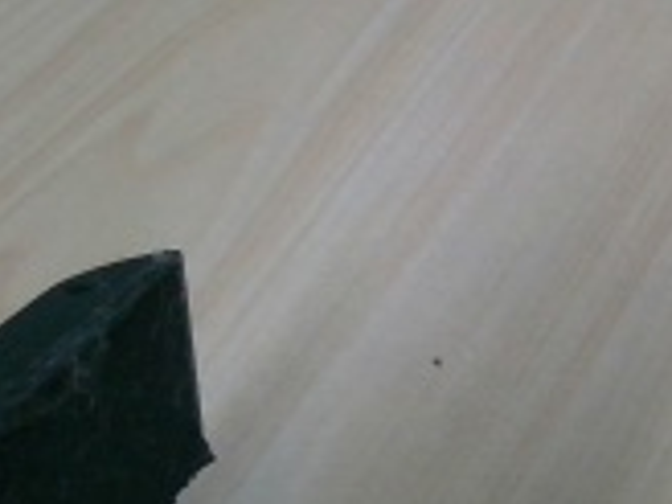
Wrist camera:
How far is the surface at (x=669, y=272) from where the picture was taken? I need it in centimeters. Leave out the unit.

15.0

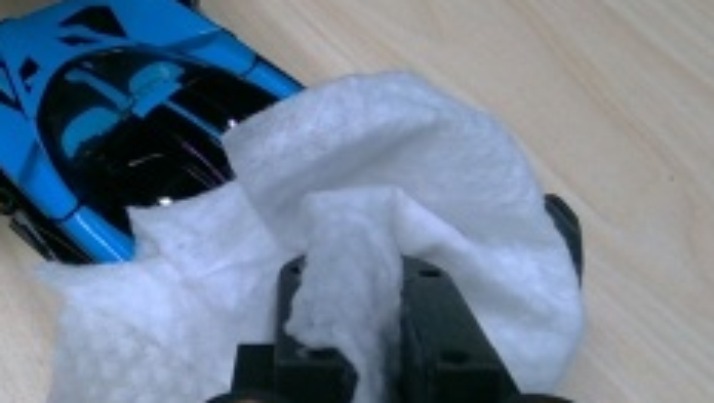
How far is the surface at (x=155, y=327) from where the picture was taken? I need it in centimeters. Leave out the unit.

8.9

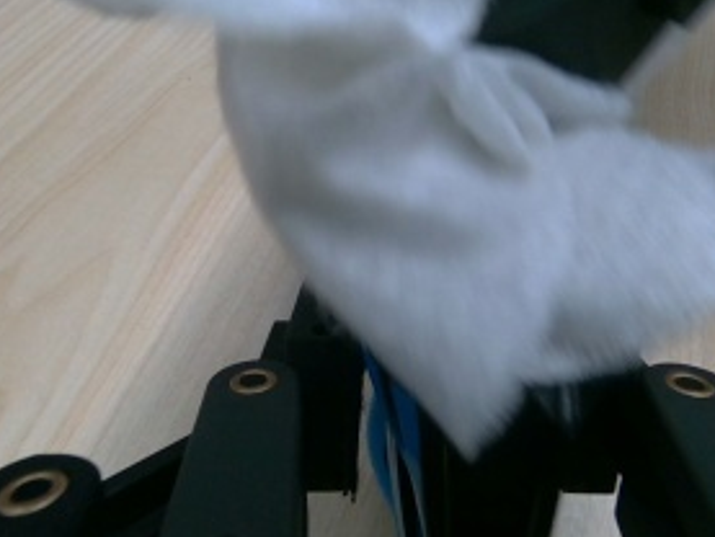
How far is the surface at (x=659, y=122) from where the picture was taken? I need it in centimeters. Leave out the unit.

16.8

